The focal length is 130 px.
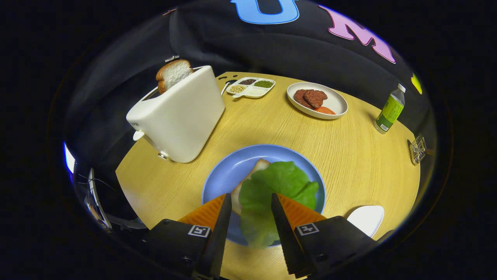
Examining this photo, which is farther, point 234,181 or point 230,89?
point 230,89

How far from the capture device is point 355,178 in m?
0.195

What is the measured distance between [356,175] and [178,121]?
14.64 inches

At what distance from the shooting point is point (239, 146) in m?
0.278

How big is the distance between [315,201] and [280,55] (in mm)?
638

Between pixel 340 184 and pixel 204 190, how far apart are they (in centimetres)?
25.2

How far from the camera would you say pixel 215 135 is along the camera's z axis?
306 mm

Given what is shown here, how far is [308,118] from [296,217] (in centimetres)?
29.9

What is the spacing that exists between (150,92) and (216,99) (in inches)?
6.60

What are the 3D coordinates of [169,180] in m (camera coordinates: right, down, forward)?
(-0.187, 0.090, 0.236)

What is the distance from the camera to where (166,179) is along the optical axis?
0.237 metres

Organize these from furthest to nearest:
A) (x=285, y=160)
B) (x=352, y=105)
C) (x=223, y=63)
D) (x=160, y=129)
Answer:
(x=223, y=63) → (x=352, y=105) → (x=285, y=160) → (x=160, y=129)

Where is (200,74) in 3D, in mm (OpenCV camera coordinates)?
(-102, -163, 204)

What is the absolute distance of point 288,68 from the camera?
1.588 feet

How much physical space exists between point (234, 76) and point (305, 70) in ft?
1.156

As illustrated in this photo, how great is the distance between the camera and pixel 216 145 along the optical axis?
28.6 cm

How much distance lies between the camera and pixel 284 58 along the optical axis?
17.46 inches

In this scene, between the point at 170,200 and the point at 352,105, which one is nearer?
the point at 170,200

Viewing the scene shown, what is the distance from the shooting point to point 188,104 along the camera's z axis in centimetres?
19.9

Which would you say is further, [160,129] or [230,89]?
[230,89]

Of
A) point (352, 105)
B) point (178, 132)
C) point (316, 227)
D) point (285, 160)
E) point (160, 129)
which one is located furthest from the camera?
point (352, 105)

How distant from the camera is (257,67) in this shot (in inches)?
21.63

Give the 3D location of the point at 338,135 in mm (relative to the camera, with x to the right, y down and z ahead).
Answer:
(221, -28, 270)
